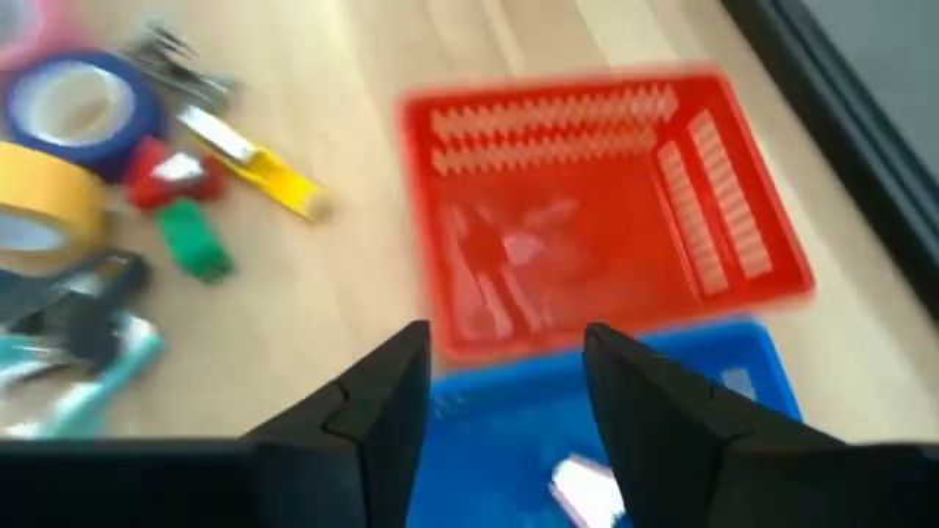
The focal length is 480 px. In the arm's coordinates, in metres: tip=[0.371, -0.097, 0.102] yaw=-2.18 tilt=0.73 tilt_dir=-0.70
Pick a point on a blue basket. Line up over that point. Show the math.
Blue basket: at (509, 420)
Going straight down, the gripper lands at: (482, 376)
Offset right in the picture ≈ 0.018 m
Offset up in the picture ≈ -0.012 m
Picture right, in the arm's axes = (cos(yaw), sin(yaw)) = (cos(-2.18), sin(-2.18)) = (-0.572, -0.820)
Picture up, in the arm's axes = (-sin(yaw), cos(yaw)) = (0.820, -0.572)
Move = offset right * picture right + offset up * picture up = 0.018 * (-0.572, -0.820) + (-0.012) * (0.820, -0.572) = (-0.020, -0.008) m
New position = tip + move = (0.371, -0.097) + (-0.020, -0.008) = (0.351, -0.105) m
Distance to move = sqrt((-0.020)^2 + (-0.008)^2) = 0.022 m
Lined up before moving (within 0.02 m)? 0.022 >= 0.02, so no
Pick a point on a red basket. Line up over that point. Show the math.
Red basket: at (602, 217)
Going straight down, the gripper lands at: (482, 376)
Offset right in the picture ≈ 0.070 m
Offset up in the picture ≈ 0.090 m
Picture right, in the arm's axes = (cos(yaw), sin(yaw)) = (cos(-2.18), sin(-2.18)) = (-0.572, -0.820)
Picture up, in the arm's axes = (-sin(yaw), cos(yaw)) = (0.820, -0.572)
Move = offset right * picture right + offset up * picture up = 0.070 * (-0.572, -0.820) + 0.090 * (0.820, -0.572) = (0.034, -0.109) m
New position = tip + move = (0.371, -0.097) + (0.034, -0.109) = (0.405, -0.206) m
Distance to move = sqrt(0.034^2 + (-0.109)^2) = 0.114 m
Lined up before moving (within 0.02 m)? 0.114 >= 0.02, so no
